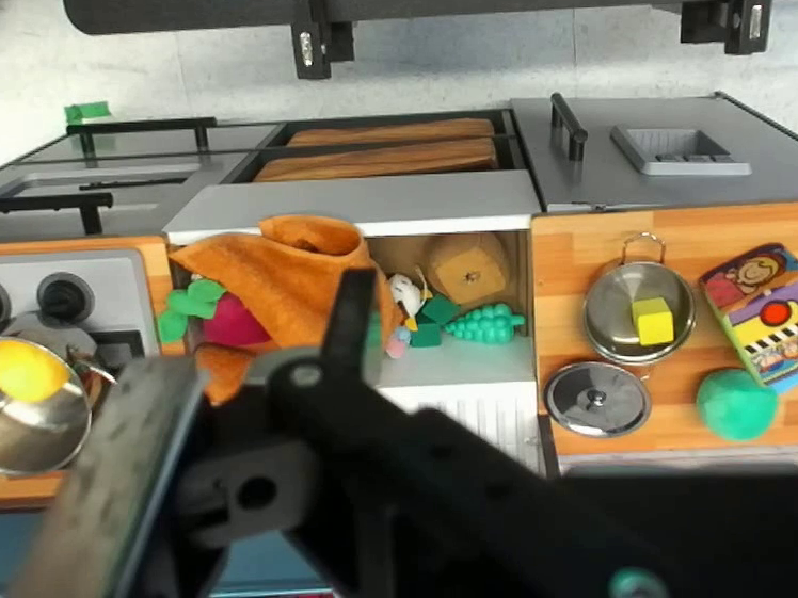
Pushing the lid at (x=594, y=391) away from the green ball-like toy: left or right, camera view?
left
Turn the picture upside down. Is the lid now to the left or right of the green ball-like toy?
right
